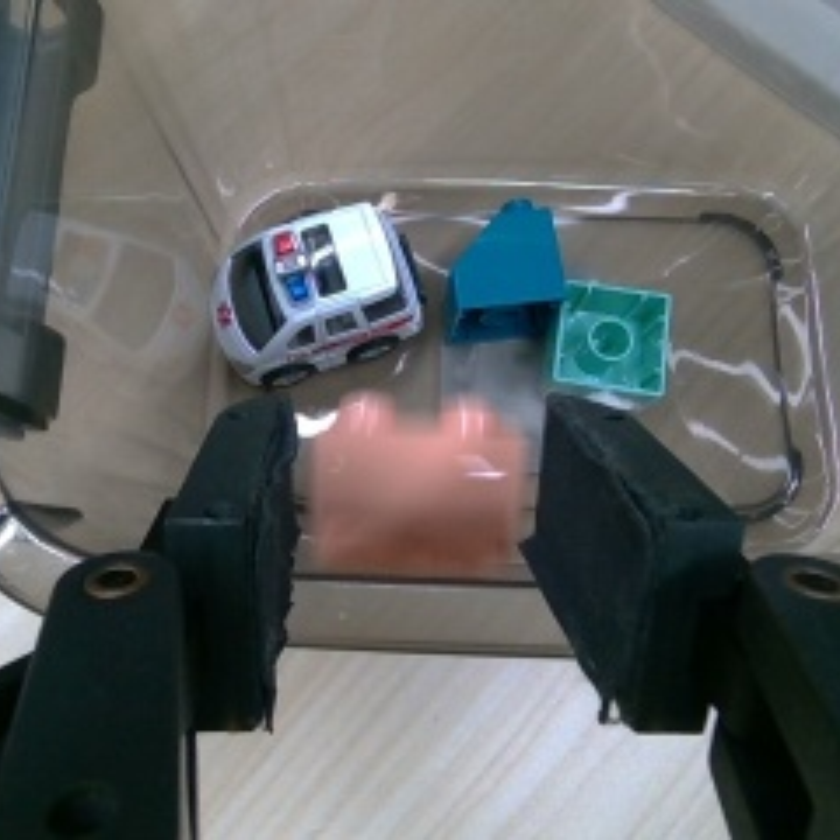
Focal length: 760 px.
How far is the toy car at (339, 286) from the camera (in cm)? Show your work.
Actual span ≈ 6.3 cm
Endpoints: (217, 326), (414, 263)
Span in pixels = √((414 - 217)² + (326 - 263)²) = 207 px
Depth = focal length · actual span / span in pixels = 760 · 6.3 / 207 = 23.1 cm
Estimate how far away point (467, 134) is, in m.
0.269
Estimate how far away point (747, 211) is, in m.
0.258
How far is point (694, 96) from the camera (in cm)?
27.0
